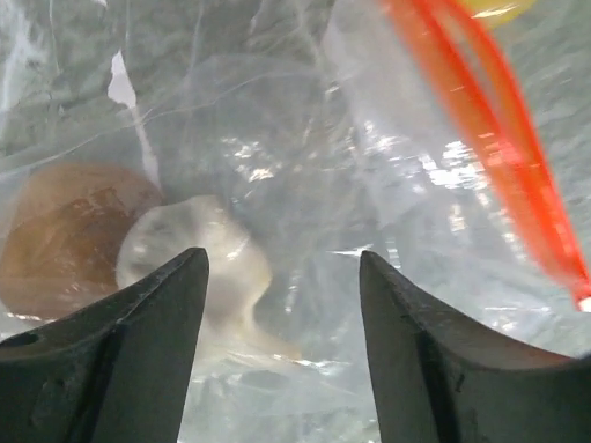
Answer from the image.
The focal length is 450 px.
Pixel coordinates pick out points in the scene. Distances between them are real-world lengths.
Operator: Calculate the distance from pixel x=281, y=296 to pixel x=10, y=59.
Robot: 167 mm
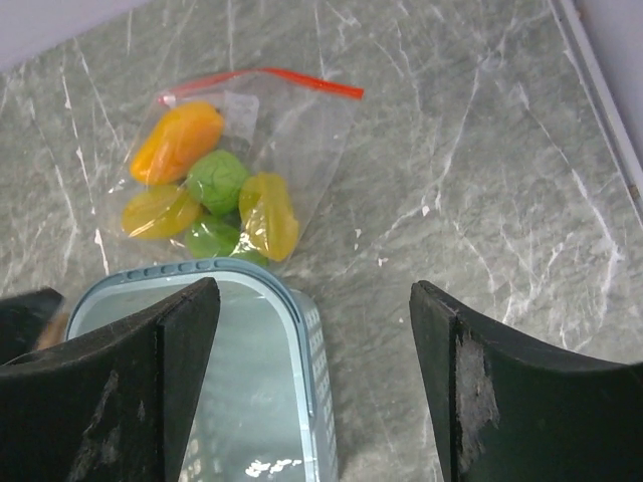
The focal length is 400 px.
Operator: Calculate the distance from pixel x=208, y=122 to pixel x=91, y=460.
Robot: 424 mm
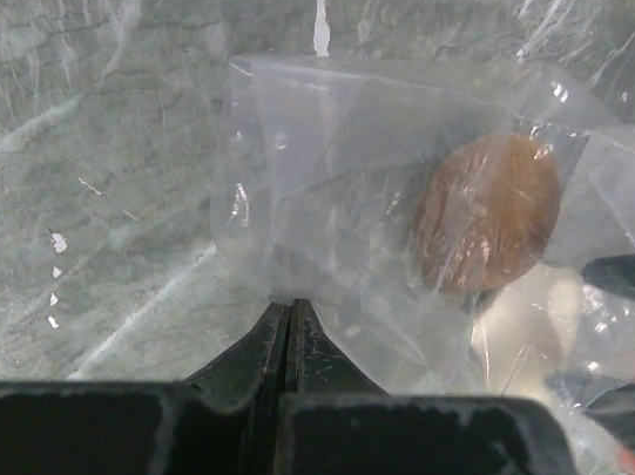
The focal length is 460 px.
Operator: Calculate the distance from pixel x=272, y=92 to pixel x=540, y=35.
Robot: 122 mm
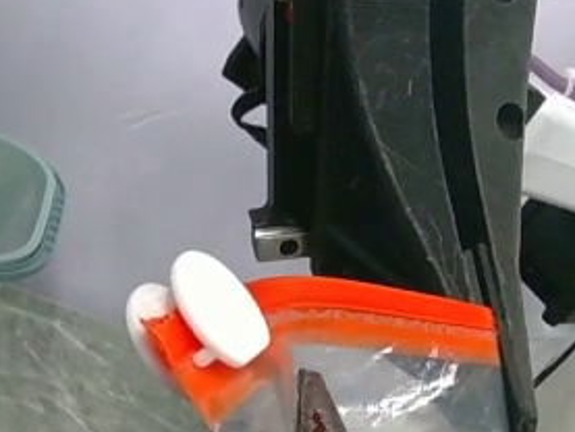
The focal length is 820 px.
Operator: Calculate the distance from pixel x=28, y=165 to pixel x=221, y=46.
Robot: 216 mm
